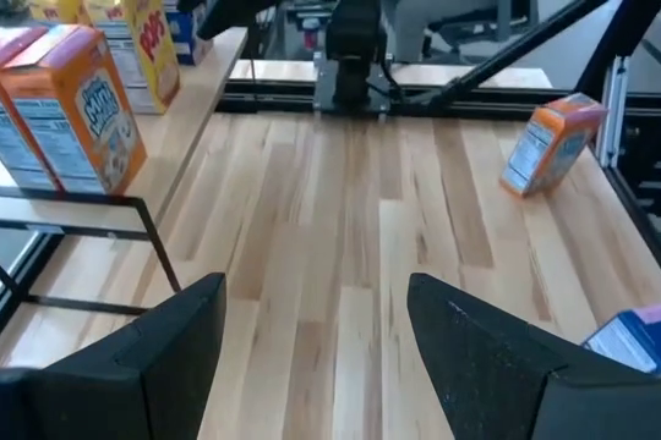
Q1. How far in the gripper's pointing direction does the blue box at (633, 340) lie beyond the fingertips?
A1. 14 cm

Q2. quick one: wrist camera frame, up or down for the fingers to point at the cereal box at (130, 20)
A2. Up

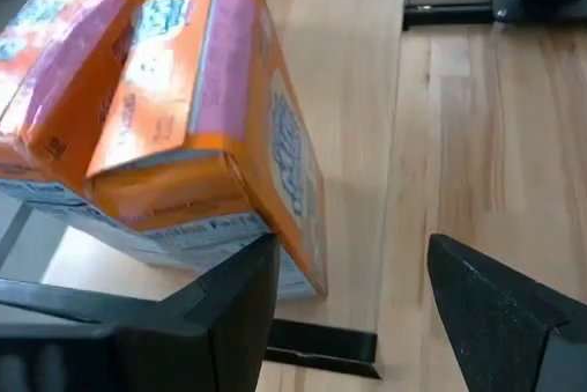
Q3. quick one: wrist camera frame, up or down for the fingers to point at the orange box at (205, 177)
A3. Up

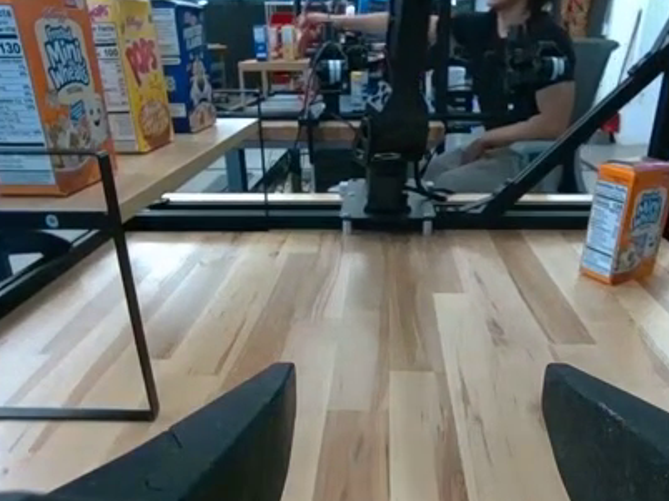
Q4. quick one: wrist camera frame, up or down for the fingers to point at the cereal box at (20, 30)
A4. Up

